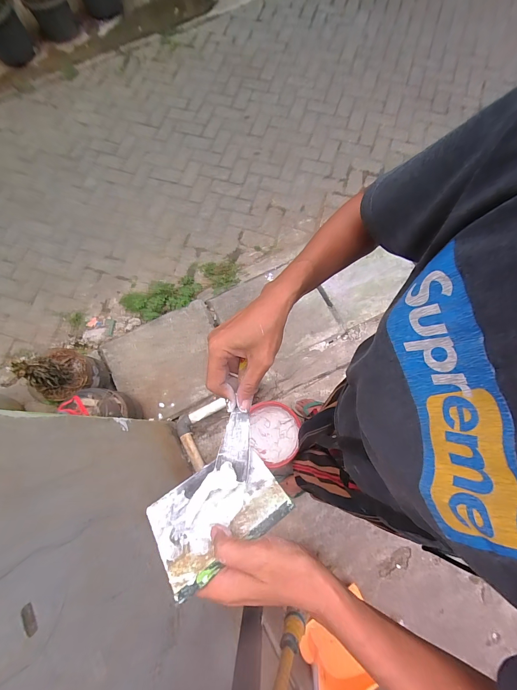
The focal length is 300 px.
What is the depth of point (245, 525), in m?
0.270
